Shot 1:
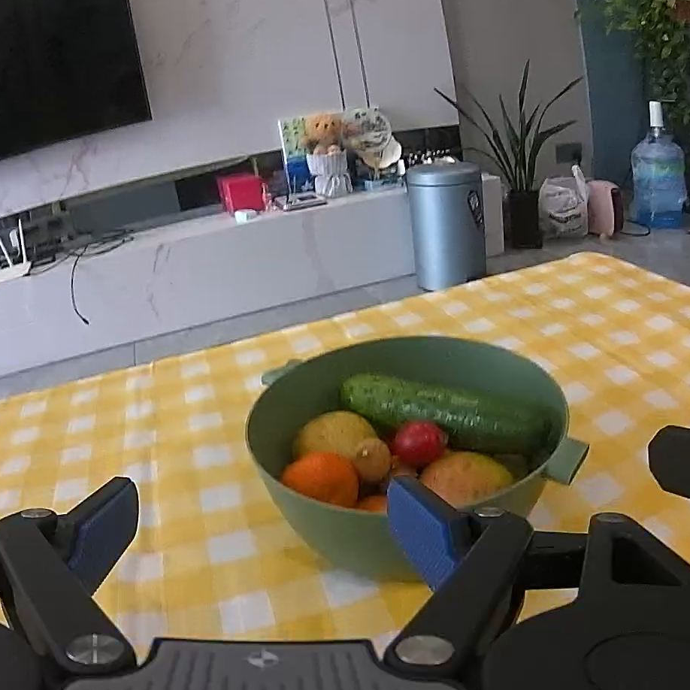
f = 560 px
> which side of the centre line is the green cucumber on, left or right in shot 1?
right
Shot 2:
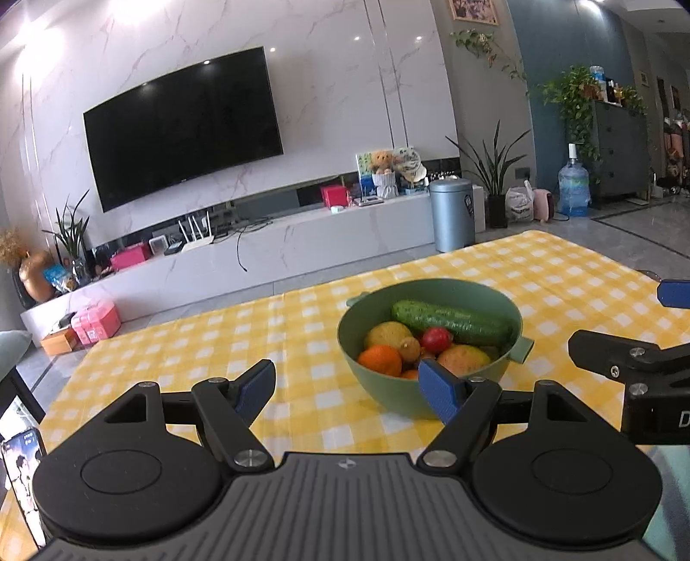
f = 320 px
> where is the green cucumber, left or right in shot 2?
right
